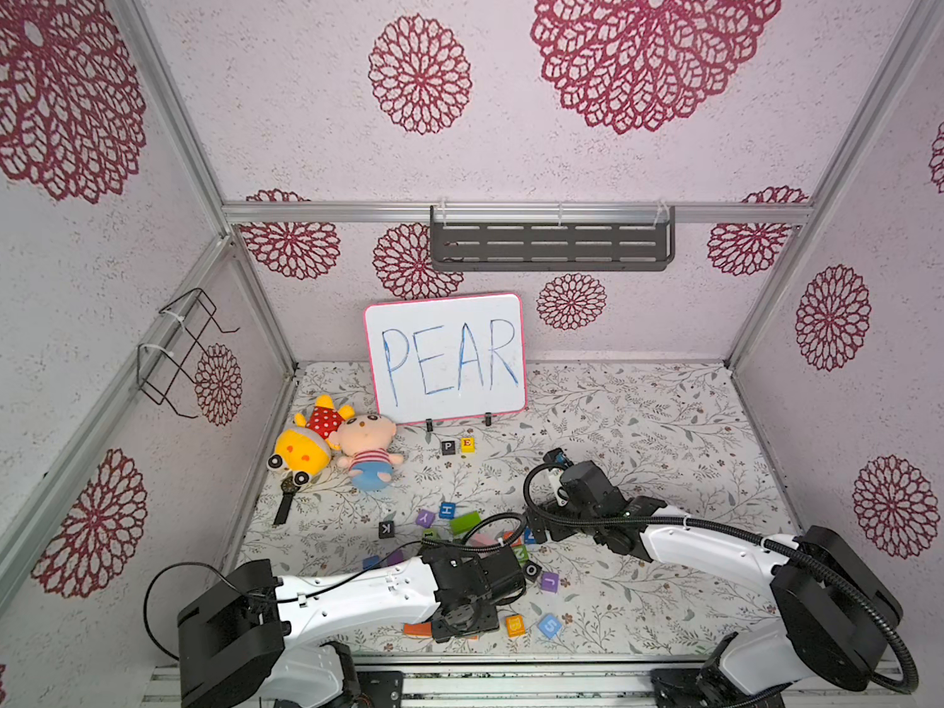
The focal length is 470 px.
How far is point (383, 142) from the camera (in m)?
0.860
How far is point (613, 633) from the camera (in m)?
0.821
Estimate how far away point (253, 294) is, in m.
1.066
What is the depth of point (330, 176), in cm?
90.3
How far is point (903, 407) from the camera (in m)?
0.776
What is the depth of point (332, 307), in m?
1.140
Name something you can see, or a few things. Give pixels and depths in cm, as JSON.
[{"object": "yellow red plush toy", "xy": [304, 450], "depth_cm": 98.4}, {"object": "pink framed whiteboard", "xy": [448, 357], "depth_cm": 106.2}, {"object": "purple block", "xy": [551, 582], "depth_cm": 86.7}]
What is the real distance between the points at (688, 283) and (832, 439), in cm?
45.1
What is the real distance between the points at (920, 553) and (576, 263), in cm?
76.1
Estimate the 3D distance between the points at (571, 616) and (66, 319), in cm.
88.4
